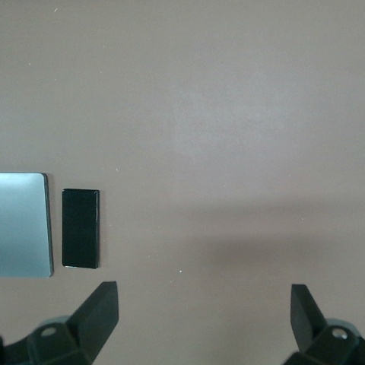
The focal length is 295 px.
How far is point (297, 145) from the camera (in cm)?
54.6
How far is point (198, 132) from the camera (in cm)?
55.4
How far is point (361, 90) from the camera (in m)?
0.530
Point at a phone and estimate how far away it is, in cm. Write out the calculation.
Pixel: (81, 229)
Edges: (81, 189), (81, 267)
Size in the image = 267 − 189 = 78 px
Actual size ≈ 15.6 cm
Depth = focal length × actual size ÷ size in the image = 295 × 15.6 ÷ 78 = 59.0 cm
